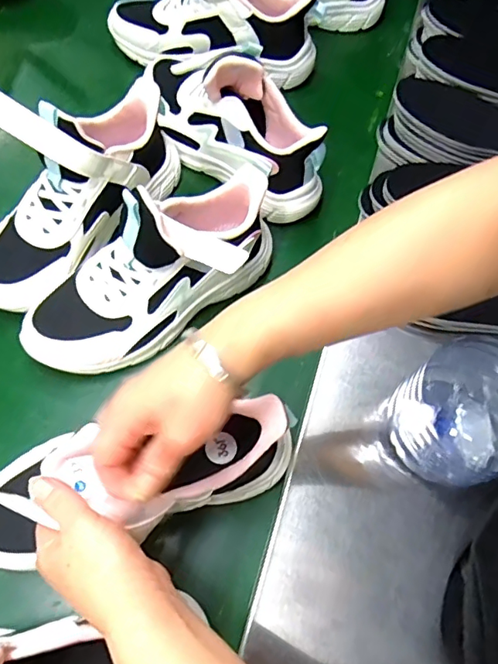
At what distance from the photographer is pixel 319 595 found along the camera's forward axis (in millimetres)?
395

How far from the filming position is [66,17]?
0.715m

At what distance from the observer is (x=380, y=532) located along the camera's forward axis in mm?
419

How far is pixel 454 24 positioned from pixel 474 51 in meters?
0.047

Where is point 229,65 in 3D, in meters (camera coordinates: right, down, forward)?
(-0.019, -0.257, 0.493)

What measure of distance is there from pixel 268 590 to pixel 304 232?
14.42 inches

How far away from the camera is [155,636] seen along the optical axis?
0.258m

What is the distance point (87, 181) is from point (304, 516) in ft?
1.150

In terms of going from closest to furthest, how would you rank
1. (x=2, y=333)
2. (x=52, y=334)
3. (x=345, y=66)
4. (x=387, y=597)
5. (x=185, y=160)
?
(x=387, y=597)
(x=52, y=334)
(x=2, y=333)
(x=185, y=160)
(x=345, y=66)

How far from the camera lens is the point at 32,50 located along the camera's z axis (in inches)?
25.65

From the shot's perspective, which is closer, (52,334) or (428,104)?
(52,334)

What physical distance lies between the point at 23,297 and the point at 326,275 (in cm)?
31.3

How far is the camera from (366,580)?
1.319 feet

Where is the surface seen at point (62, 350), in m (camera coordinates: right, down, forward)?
(-0.164, 0.017, 0.450)

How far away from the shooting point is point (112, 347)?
0.460 metres

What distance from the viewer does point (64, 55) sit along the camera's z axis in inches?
25.91

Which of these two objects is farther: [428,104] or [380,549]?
[428,104]

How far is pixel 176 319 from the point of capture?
18.76 inches

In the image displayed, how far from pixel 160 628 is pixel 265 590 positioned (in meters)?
0.154

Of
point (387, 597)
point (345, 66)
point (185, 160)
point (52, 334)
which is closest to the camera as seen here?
point (387, 597)

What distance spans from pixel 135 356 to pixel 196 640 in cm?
26.5

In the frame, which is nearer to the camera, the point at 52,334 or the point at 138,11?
the point at 52,334

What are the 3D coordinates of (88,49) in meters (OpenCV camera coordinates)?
(-0.208, -0.365, 0.663)
